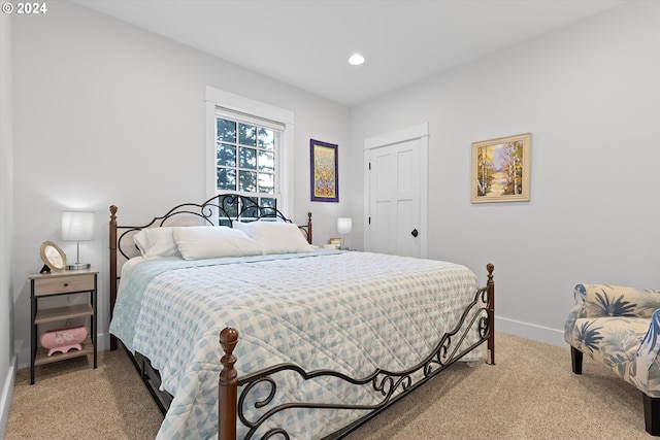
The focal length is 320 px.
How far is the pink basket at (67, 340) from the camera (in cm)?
225.2
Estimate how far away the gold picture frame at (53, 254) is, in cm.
230.9
